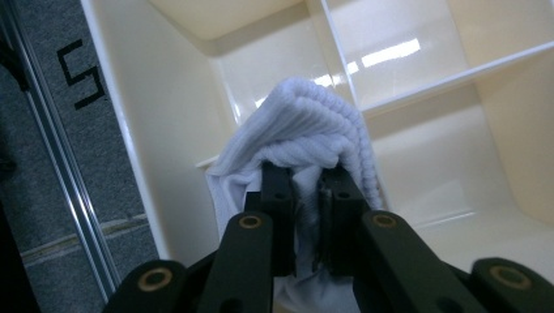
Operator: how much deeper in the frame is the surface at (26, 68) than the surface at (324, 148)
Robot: I'd say 31.3 inches.
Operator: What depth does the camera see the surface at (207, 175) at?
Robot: Depth: 3.4 inches.
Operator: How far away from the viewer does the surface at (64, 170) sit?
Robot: I'd say 34.8 inches.
